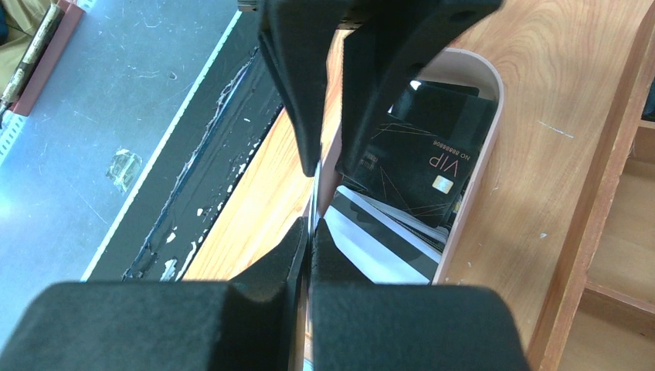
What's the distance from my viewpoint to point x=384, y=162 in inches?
9.2 inches
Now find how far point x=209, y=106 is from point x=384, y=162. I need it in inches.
8.8 inches
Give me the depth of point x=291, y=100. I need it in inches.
5.2 inches
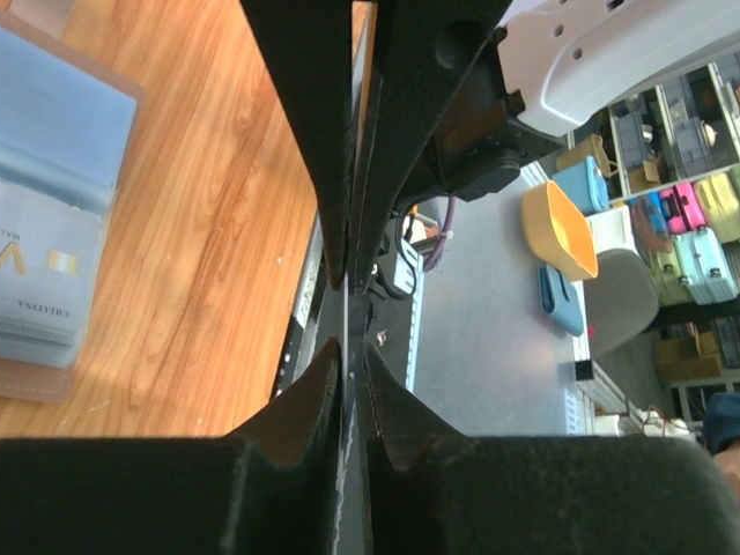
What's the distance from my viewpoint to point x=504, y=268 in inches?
23.5 inches
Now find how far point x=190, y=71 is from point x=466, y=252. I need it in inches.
12.9 inches
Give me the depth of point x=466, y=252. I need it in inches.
20.8 inches
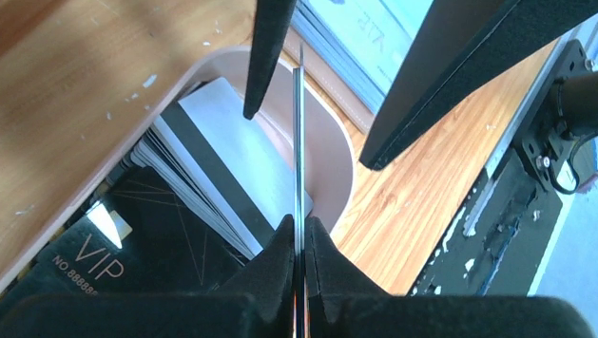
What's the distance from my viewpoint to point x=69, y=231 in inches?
5.9 inches
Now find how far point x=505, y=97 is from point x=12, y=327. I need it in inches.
16.6 inches
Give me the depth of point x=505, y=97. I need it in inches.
15.1 inches
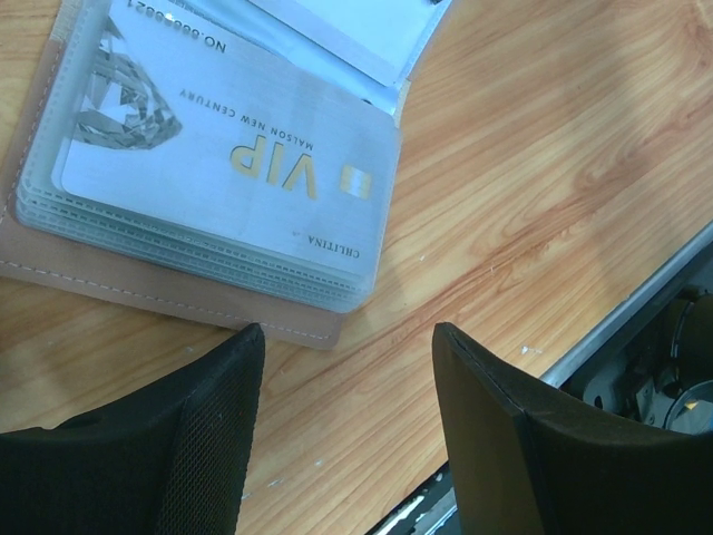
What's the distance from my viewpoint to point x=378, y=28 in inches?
6.0 inches
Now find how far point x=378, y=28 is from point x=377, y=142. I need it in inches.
1.4 inches
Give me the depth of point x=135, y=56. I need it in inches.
4.5 inches
